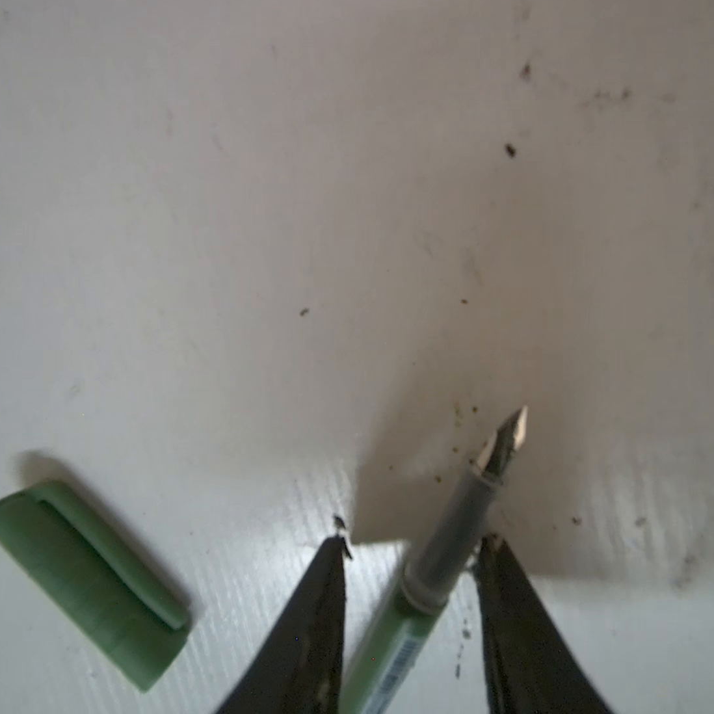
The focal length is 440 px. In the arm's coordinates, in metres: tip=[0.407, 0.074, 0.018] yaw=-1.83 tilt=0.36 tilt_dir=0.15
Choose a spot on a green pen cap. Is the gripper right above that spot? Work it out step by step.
Green pen cap: pixel (69, 549)
Spot straight below the gripper: (412, 538)
Offset right in the image ≈ -0.084 m
Offset up in the image ≈ -0.006 m
Image right, in the arm's axes = (cos(yaw), sin(yaw)) = (cos(-1.83), sin(-1.83)) = (-0.256, -0.967)
Image up, in the arm's axes = (-sin(yaw), cos(yaw)) = (0.967, -0.256)
Move = offset right × image right + offset up × image up = -0.084 × (-0.256, -0.967) + (-0.006) × (0.967, -0.256) = (0.016, 0.083) m
New position = tip + move = (0.407, 0.074) + (0.016, 0.083) = (0.423, 0.157) m
Distance to move = √(0.016² + 0.083²) = 0.085 m
Lined up (within 0.02 m)? 0.085 ≥ 0.02, so no
